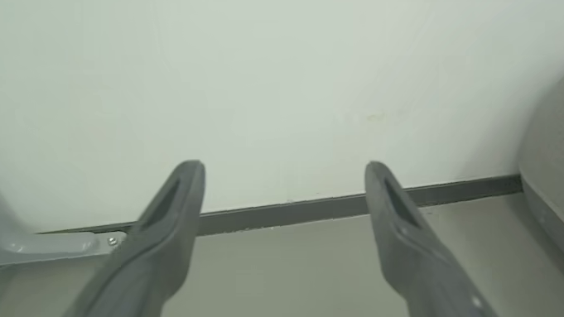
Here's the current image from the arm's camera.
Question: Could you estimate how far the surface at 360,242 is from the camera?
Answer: 715 millimeters

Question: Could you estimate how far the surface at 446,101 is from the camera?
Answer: 653 millimeters

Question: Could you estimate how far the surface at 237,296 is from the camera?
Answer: 635 millimeters

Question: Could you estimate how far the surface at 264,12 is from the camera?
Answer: 530 millimeters

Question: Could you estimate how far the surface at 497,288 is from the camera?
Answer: 626 millimeters

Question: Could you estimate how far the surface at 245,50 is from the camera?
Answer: 556 millimeters

